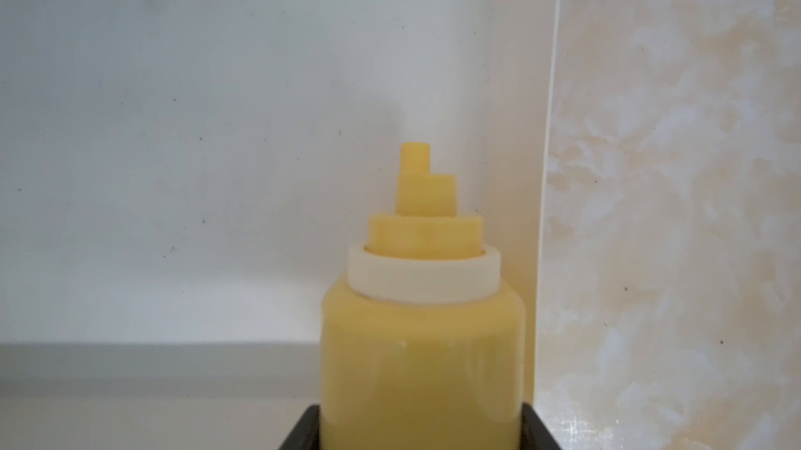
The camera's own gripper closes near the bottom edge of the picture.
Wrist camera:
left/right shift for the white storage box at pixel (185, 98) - 87 mm to the left
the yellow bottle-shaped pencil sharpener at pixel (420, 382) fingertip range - 38 mm
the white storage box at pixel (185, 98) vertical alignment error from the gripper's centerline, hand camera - 64 mm up
